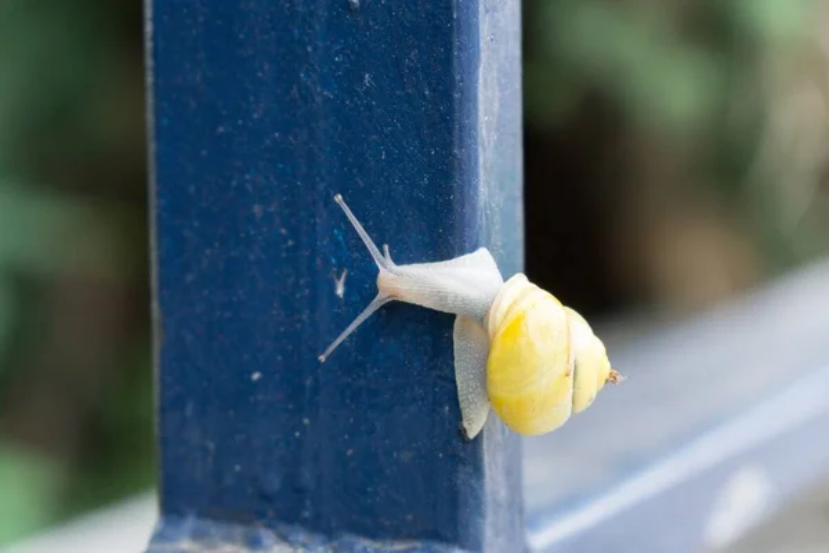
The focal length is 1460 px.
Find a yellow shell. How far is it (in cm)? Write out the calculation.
Position in the image: (540, 360)
Endpoints: (520, 274), (557, 427)
Span in the image = sqrt((557 - 520)^2 + (427 - 274)^2) = 157 px
Actual span ≈ 1.9 cm
Distance = focal length * actual span / span in the image = 1460 * 1.9 / 157 = 17.7 cm
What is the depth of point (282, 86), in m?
0.166
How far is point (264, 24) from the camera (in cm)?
16.6
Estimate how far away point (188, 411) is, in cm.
17.7
